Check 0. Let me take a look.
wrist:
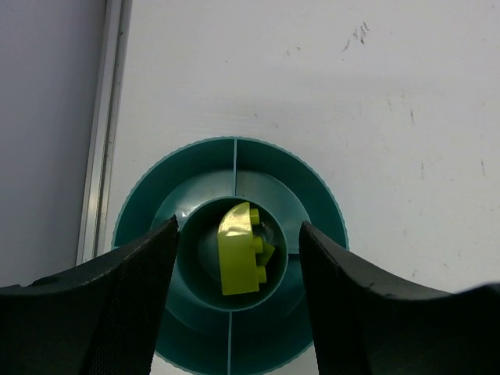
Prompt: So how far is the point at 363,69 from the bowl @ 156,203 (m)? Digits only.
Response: 0.251

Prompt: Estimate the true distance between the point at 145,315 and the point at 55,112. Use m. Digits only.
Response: 0.242

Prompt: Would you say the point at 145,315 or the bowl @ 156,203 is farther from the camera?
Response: bowl @ 156,203

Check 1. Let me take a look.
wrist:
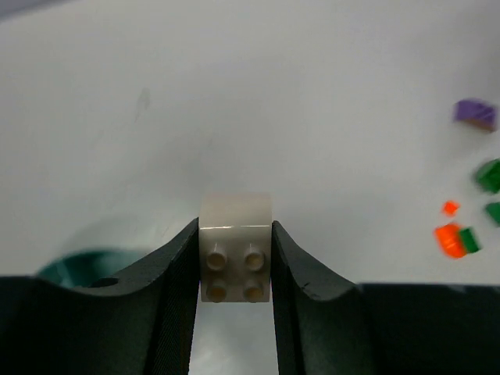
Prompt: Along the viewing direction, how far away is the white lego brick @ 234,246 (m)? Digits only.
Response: 0.132

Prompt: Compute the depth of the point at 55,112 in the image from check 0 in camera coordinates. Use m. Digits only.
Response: 0.272

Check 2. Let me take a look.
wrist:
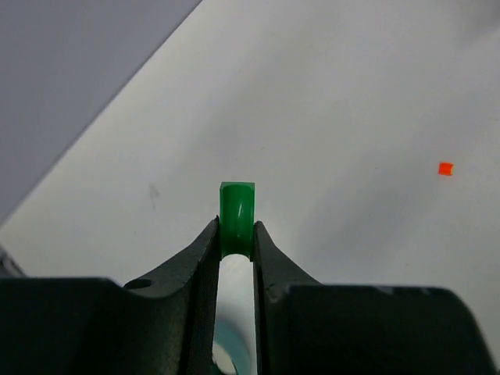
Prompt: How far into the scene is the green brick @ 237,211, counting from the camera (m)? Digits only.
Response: 0.141

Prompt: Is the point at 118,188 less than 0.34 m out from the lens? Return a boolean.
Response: False

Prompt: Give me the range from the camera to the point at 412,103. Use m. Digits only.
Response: 0.459

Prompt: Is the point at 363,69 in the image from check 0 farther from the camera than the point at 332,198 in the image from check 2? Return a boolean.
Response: False

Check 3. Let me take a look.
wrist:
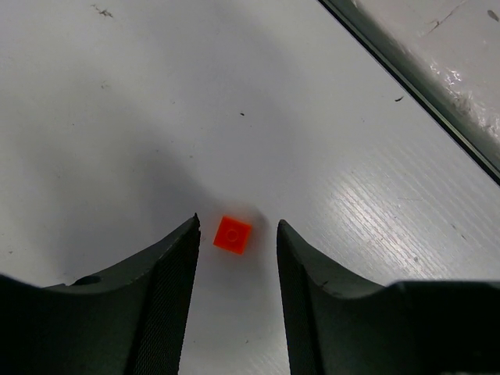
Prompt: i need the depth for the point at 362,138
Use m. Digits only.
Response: 0.167

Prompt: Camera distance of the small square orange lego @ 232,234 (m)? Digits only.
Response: 0.160

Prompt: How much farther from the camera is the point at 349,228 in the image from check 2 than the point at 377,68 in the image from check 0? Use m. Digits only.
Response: 0.123

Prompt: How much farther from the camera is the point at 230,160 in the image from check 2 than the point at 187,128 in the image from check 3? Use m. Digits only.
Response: 0.318

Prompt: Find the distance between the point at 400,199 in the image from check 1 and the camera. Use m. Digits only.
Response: 0.419

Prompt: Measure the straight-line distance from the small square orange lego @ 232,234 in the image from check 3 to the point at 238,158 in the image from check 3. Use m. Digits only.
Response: 0.041

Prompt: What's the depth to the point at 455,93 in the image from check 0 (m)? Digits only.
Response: 0.320

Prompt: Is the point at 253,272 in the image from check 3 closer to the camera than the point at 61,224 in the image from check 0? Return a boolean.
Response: True

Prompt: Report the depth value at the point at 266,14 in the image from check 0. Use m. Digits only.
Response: 0.326

